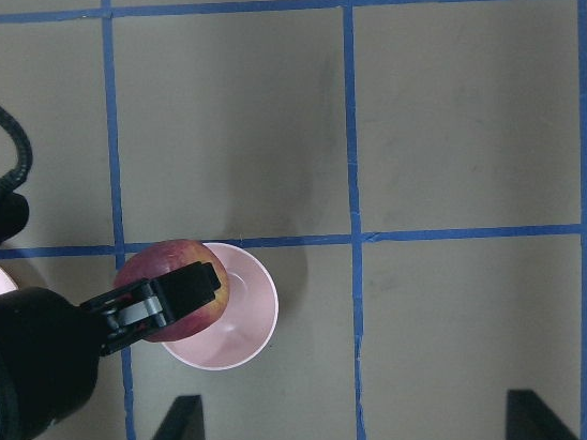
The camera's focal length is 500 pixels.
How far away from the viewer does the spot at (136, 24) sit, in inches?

19.9 inches

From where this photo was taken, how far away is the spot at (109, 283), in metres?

0.520 metres

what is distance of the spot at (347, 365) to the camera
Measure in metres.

0.514 metres

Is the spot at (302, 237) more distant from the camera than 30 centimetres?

yes

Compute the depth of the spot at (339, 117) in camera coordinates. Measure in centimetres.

50.2 centimetres

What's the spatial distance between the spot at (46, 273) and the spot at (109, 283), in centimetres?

6.6 centimetres

